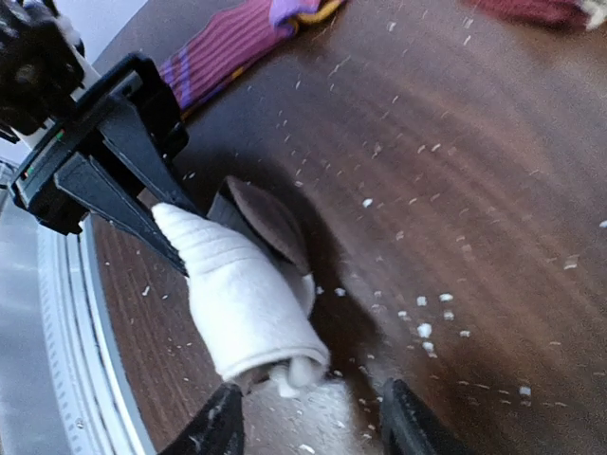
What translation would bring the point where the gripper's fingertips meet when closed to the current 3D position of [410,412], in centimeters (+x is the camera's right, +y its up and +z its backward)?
(2.5, 0.7, 2.1)

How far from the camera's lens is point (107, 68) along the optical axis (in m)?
0.392

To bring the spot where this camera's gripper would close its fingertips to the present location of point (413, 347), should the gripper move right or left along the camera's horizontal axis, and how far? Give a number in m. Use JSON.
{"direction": "right", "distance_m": 0.040}

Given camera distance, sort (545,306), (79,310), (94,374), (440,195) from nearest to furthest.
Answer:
(545,306)
(440,195)
(94,374)
(79,310)

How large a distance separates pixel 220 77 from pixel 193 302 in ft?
0.543

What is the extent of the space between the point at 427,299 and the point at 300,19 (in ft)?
0.610

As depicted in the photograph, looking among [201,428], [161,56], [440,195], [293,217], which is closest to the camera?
[201,428]

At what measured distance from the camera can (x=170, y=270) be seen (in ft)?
0.621

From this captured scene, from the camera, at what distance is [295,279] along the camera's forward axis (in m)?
0.135

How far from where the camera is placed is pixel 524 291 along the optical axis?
0.338 ft

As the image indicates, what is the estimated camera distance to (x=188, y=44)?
0.249 meters

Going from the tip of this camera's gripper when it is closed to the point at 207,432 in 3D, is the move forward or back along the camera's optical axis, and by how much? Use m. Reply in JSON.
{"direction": "back", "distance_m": 0.028}

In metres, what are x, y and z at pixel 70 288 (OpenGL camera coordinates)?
(-0.231, -0.061, -0.251)

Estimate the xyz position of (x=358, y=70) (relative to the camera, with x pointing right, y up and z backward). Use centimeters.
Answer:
(2.9, 8.8, -16.7)

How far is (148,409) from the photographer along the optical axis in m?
0.169

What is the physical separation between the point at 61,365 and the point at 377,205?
1.042 ft

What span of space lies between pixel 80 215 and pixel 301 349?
14.4 cm

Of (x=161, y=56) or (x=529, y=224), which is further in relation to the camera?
(x=161, y=56)

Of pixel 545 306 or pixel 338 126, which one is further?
pixel 338 126

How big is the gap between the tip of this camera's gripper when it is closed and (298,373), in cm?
1.9

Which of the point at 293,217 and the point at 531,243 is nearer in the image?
the point at 531,243

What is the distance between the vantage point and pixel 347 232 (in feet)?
0.472

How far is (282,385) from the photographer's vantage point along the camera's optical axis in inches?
4.56

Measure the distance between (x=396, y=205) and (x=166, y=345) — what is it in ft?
0.505

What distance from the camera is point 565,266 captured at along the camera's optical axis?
0.319 feet

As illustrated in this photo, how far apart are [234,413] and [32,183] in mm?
137

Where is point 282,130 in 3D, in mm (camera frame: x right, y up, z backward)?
(-15, 54, -179)
